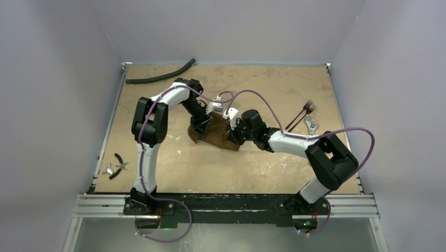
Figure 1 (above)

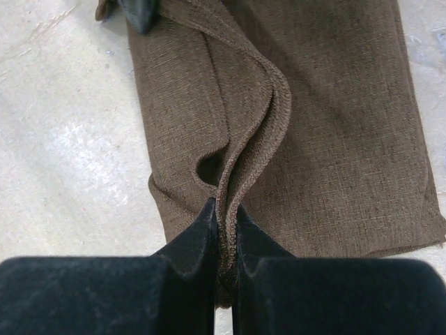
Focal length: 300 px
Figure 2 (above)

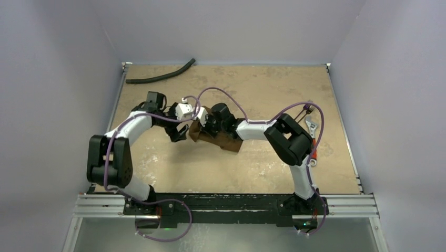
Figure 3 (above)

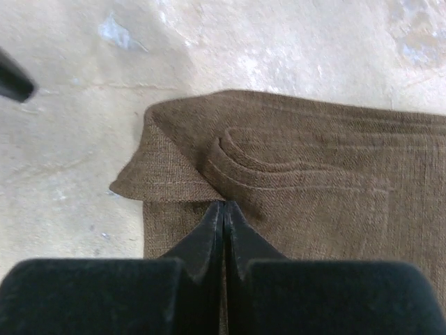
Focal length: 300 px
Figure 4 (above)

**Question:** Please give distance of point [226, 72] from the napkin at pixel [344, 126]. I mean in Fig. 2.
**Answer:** 7.5 cm

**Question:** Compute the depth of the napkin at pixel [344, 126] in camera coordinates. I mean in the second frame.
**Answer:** 17.5 cm

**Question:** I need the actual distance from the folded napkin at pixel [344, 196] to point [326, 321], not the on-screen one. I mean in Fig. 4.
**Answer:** 13.6 cm

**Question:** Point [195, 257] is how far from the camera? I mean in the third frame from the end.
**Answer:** 7.6 cm

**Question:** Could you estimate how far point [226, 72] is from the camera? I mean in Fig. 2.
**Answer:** 18.0 cm

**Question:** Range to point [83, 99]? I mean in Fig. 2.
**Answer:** 20.6 cm

